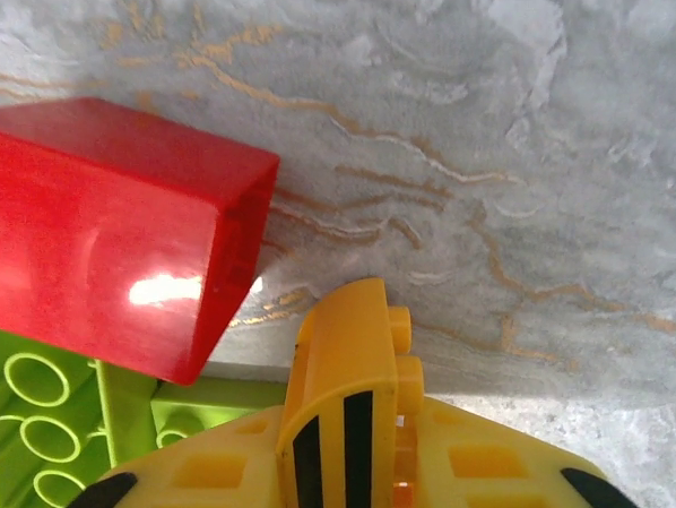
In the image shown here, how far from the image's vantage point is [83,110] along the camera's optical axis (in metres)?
0.075

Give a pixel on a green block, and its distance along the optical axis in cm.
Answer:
(46, 404), 8.7 cm

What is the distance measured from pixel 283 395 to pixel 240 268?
40 mm

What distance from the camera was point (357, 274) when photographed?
0.092 m

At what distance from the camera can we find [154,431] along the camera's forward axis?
0.343 feet

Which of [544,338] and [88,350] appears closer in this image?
[88,350]

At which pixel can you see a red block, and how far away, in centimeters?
[103,234], 5.9 centimeters

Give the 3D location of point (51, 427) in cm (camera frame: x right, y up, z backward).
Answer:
(-6.2, -3.8, -9.5)

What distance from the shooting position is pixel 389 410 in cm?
6.7

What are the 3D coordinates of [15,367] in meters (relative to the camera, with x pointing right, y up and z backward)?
(-0.063, -0.022, -0.086)

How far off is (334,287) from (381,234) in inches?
0.62

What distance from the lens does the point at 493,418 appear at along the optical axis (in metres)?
0.104

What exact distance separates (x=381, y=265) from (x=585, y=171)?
0.041 m

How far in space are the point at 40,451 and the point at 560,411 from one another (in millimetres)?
116

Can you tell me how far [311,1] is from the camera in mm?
73

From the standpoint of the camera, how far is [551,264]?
0.087 meters

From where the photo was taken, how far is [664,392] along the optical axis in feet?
0.313

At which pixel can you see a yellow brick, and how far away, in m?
(340, 336), 0.078 m

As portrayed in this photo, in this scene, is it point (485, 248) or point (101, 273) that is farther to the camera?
point (485, 248)
